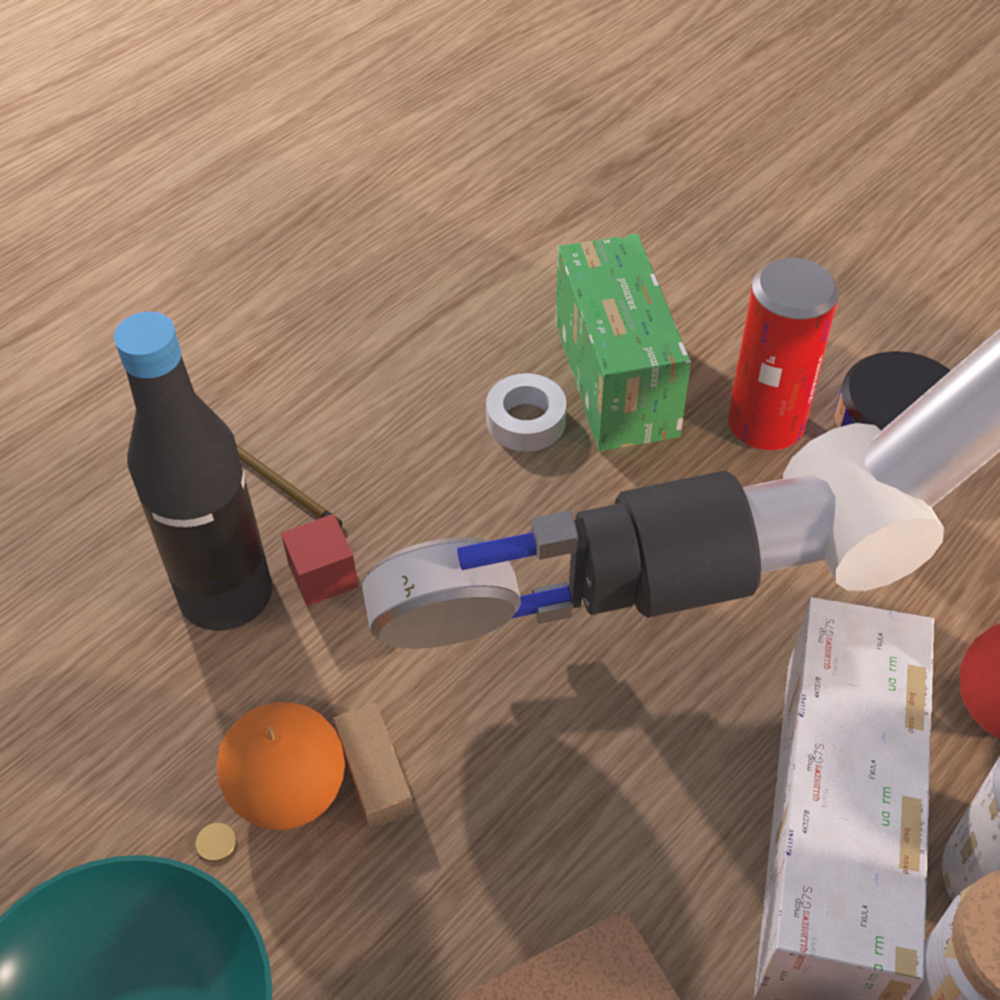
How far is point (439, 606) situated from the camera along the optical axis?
71.7 centimetres

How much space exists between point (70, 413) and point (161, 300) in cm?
12.2

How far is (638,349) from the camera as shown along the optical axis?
0.873 meters

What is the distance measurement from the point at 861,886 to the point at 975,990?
0.249 feet

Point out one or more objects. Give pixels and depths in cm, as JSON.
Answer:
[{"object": "box", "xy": [850, 810], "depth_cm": 67.6}]

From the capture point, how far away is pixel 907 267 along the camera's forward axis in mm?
1027

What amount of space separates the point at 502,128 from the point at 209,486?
20.99 inches

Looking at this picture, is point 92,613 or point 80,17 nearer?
point 92,613

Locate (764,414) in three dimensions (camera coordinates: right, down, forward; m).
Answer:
(0.174, -0.056, 0.885)

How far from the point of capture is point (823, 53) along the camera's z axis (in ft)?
3.925

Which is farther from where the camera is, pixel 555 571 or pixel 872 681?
pixel 555 571

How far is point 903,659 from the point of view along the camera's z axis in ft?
2.390

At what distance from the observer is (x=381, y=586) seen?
725mm

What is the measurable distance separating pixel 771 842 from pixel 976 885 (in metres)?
0.152

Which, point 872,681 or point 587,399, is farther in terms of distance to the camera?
point 587,399

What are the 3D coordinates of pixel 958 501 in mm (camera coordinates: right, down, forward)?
(303, 1, 890)

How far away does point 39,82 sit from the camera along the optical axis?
118.5 centimetres

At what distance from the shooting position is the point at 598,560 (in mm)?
717
